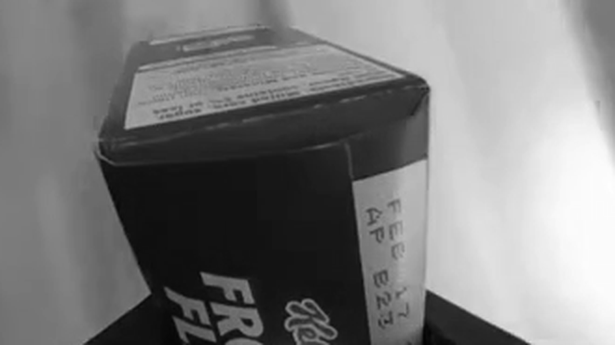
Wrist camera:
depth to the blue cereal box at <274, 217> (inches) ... 3
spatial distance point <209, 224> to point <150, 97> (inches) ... 1
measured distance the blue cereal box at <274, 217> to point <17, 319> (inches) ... 13
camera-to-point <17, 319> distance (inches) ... 14
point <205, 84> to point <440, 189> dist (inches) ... 10
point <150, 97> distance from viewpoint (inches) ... 3
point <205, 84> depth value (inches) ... 3
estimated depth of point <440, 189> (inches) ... 13
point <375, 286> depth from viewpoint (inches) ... 3
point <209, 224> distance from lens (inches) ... 3
